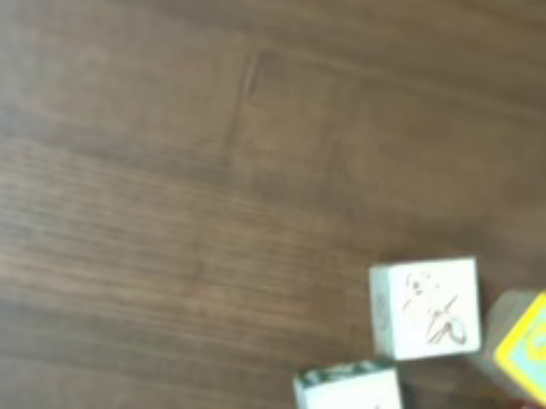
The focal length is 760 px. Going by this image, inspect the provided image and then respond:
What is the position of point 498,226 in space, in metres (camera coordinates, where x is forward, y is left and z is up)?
(0.276, -0.085, -0.008)

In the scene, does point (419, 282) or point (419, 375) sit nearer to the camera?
point (419, 282)

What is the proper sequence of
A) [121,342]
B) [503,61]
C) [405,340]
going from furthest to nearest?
[503,61], [121,342], [405,340]

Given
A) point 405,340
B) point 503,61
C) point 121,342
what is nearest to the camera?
point 405,340

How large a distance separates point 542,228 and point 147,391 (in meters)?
0.155

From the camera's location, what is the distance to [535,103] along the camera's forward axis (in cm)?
28.2

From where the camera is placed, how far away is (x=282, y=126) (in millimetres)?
272

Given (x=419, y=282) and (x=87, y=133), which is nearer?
(x=419, y=282)

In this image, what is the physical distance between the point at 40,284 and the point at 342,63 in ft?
0.414

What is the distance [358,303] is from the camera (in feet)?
0.881

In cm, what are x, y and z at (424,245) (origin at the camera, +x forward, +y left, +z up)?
(27.3, -5.6, -1.5)

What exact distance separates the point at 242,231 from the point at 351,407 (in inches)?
2.85

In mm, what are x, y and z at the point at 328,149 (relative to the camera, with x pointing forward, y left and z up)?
(273, -21, 19)

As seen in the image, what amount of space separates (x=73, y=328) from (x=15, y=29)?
0.323ft

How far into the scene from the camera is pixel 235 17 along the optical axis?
0.275 m

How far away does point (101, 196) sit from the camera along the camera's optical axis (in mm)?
264

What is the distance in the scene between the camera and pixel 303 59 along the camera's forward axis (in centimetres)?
27.5

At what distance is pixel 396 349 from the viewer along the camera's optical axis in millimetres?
238

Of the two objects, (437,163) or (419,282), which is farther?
(437,163)

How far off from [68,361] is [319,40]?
138 millimetres

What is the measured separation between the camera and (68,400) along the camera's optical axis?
25.6 centimetres

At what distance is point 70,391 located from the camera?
257mm

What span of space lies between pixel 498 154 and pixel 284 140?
8.1cm
